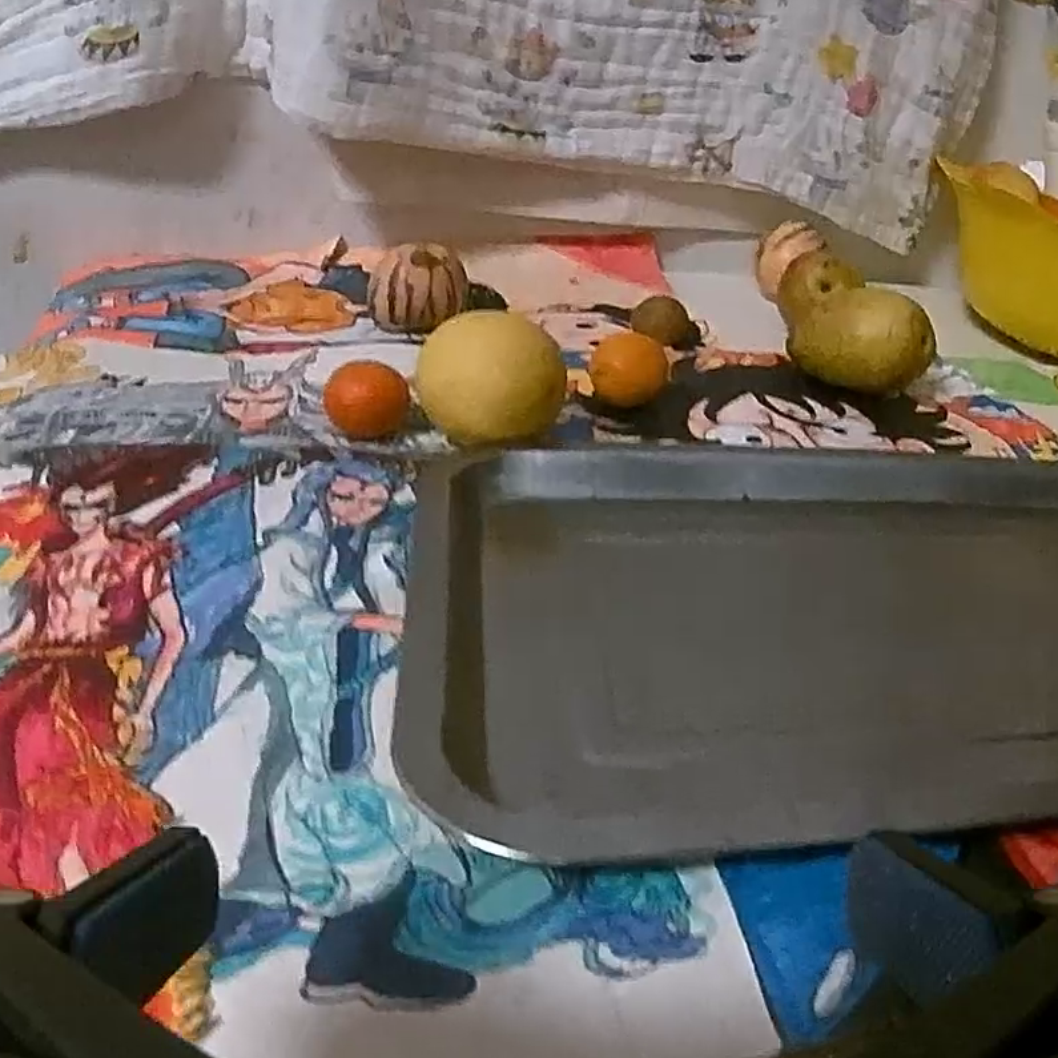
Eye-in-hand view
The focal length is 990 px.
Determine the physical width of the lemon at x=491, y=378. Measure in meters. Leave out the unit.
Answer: 0.059
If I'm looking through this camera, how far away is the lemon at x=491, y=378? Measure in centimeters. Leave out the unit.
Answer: 35.8
